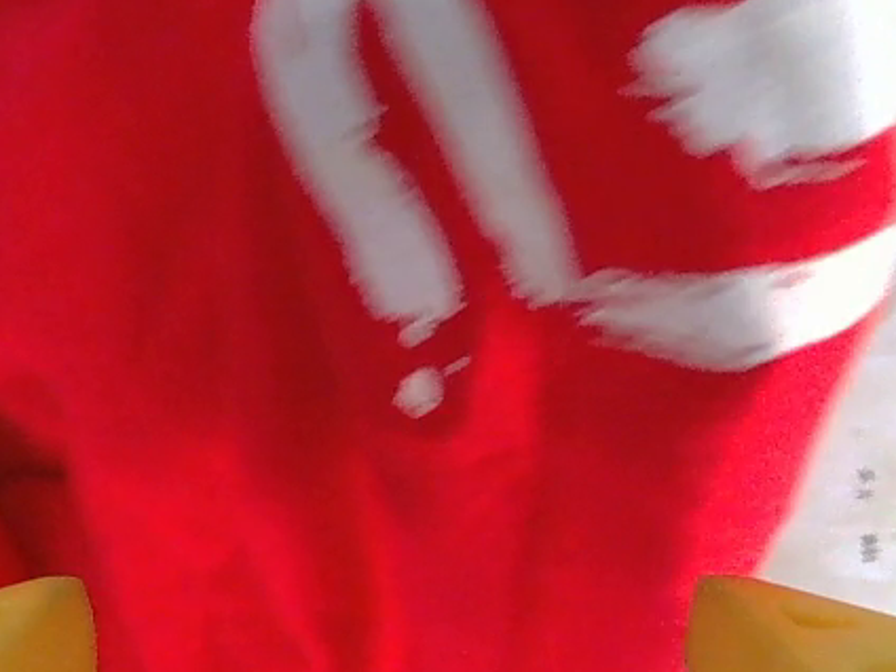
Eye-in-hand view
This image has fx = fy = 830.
> How far does the red cloth at x=68, y=305 sit to either side of the jaws? (in inches)
Left: 2.3 in.
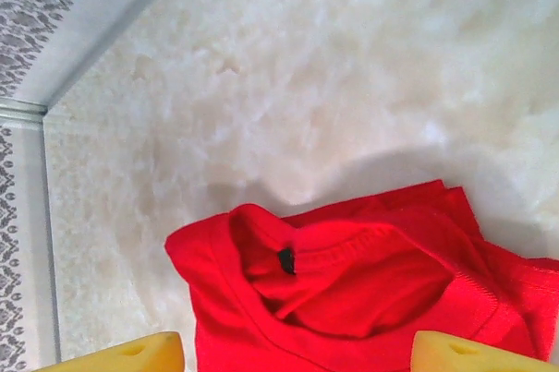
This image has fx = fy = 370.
> How far does the red cloth at x=305, y=349 sit to either side of the jaws? (in inches)
Right: 0.2 in.
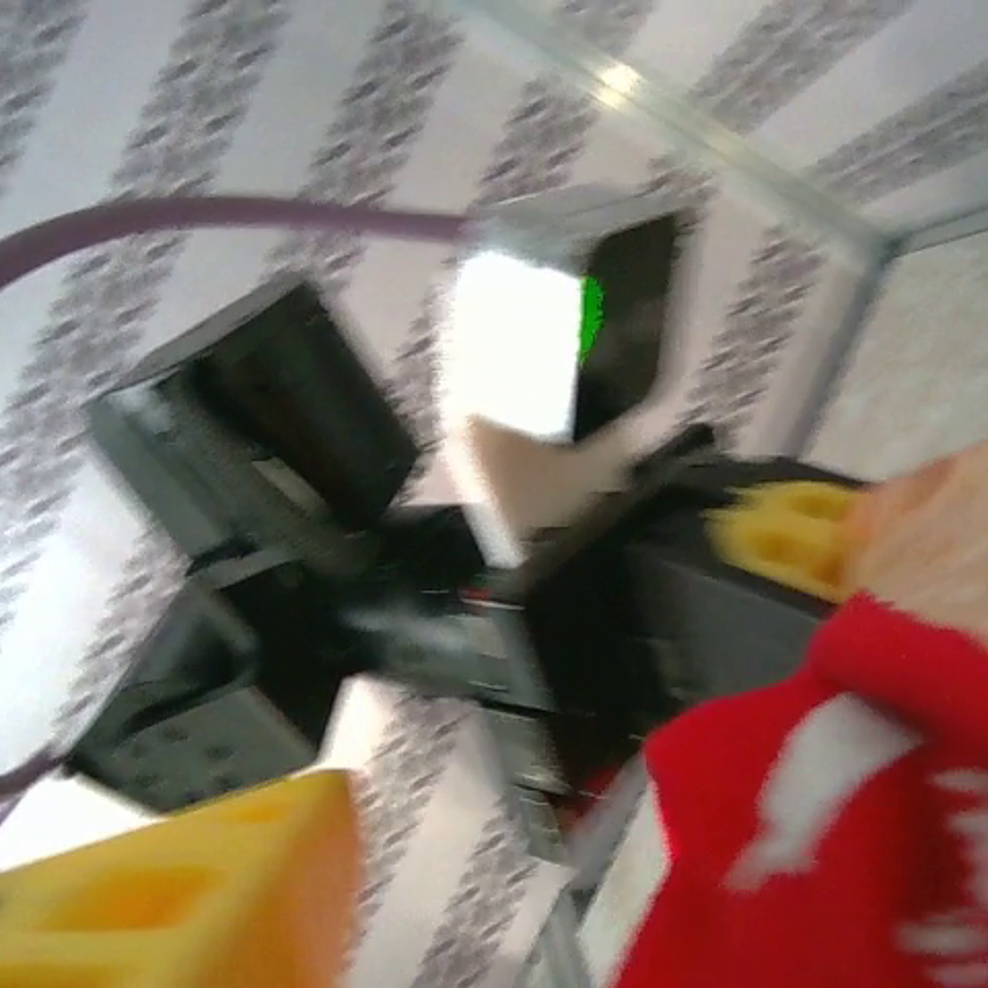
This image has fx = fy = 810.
> How far does the red cloth at x=958, y=855 sit to either side of the jaws? (in inches)
Right: 1.3 in.
